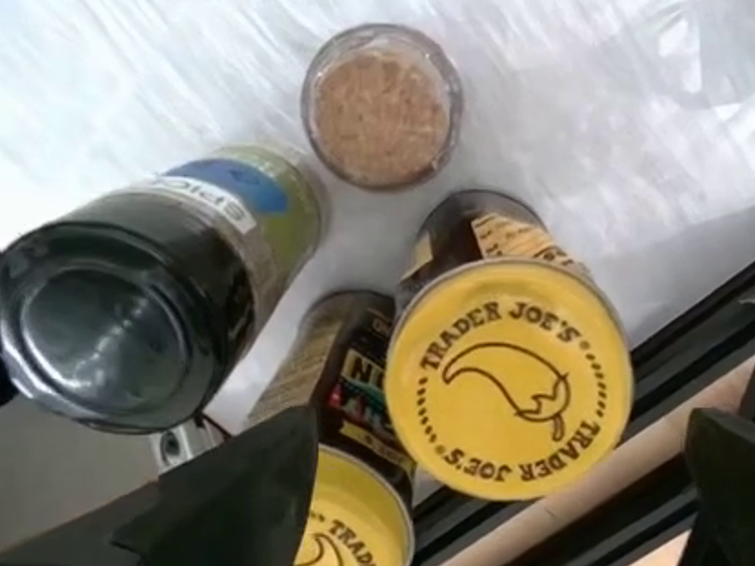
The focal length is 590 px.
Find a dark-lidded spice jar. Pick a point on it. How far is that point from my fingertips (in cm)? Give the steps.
Where the fingertips would meet: at (513, 429), depth ≈ 10.9 cm
Dark-lidded spice jar: at (135, 292), depth ≈ 10.4 cm
Ahead = object depth − fingertip depth = 10.4 − 10.9 = -0.5 cm
Right of the fingertips ≈ -6.8 cm
Down from the fingertips ≈ -2.5 cm
Straight-line distance = √(ahead² + right² + down²) = √((-0.5)² + (-6.8)² + (-2.5)²) = 7.3 cm
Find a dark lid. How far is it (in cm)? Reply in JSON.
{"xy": [104, 326], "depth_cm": 10.6}
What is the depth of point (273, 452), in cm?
8.5
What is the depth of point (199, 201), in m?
0.126
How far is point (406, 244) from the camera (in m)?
0.207
